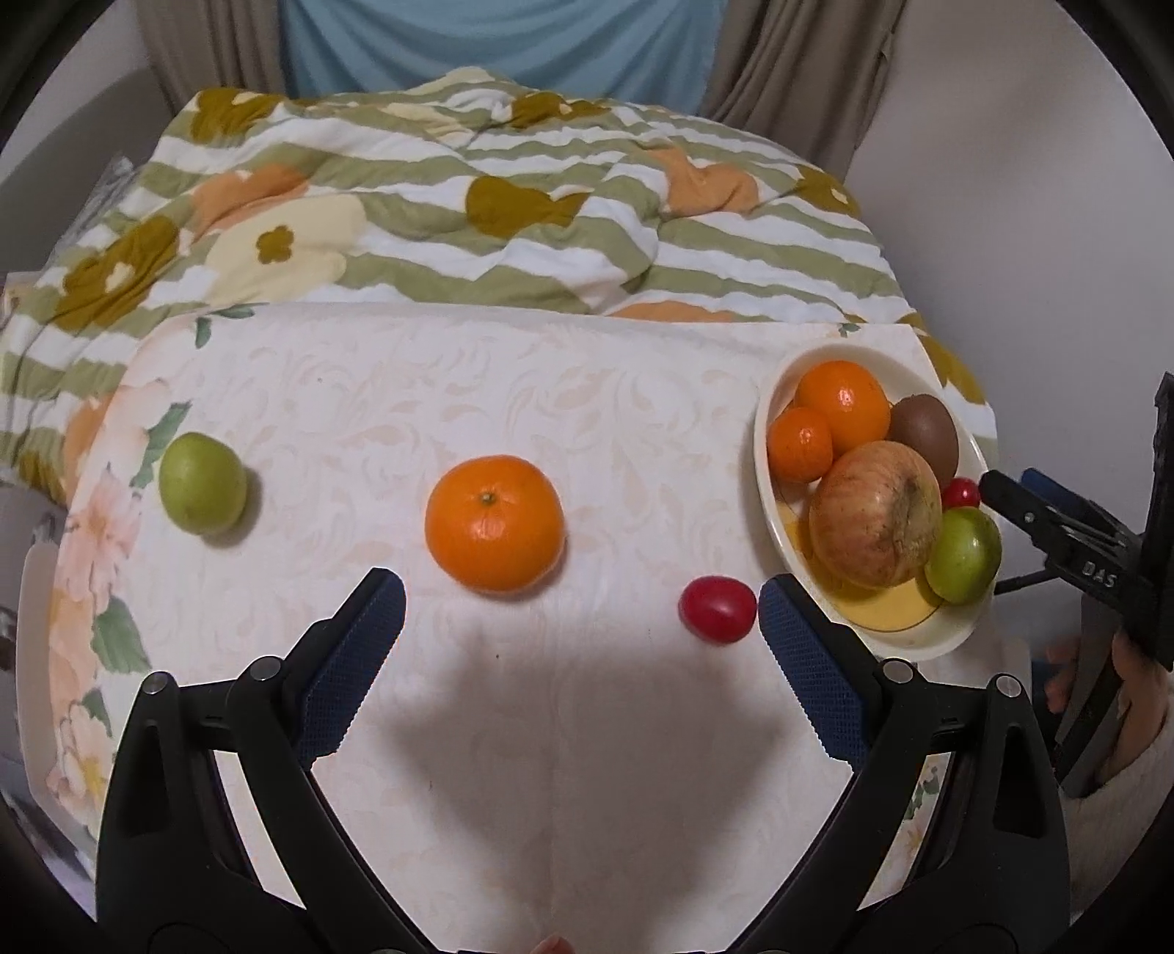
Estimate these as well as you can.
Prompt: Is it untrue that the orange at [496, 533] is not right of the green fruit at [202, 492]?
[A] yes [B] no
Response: A

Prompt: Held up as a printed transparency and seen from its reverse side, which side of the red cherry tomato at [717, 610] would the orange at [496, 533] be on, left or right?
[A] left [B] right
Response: B

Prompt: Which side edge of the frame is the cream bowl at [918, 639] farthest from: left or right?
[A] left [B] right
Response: A

